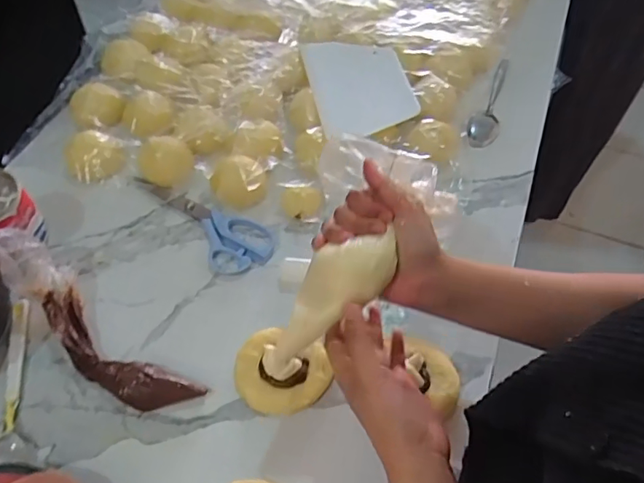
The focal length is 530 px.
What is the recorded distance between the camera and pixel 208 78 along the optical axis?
26.40 inches

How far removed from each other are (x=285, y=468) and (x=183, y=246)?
25.8 cm

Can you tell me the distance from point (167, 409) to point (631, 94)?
1424mm

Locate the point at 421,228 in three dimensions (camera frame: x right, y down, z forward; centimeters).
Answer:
(7.2, -1.0, 38.1)

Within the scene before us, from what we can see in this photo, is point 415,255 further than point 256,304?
No

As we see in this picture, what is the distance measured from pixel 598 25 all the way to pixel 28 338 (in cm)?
123.9

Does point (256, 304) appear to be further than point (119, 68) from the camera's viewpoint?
No

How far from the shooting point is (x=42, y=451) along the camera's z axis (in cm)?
45.2

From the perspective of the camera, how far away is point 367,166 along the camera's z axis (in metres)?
0.401

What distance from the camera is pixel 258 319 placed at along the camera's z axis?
1.758 feet

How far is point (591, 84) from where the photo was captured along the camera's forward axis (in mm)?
1289

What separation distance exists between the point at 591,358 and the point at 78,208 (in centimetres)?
58.0

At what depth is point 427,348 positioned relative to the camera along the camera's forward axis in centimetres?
50.7

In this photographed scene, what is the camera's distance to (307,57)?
0.720 meters

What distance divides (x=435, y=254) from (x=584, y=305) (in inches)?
4.50

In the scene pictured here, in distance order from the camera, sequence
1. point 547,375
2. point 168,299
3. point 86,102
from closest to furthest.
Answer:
point 547,375 < point 168,299 < point 86,102

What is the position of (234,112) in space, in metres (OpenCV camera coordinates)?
(-0.105, -0.155, 0.632)

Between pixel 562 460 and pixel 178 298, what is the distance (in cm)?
39.2

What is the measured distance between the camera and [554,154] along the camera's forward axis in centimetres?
146.1

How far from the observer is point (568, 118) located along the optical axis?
1366 millimetres

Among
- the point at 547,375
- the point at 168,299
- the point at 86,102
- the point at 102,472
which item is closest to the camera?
the point at 547,375

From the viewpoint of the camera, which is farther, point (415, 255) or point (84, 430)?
point (84, 430)

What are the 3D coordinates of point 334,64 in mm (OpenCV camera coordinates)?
(16, -242, 721)
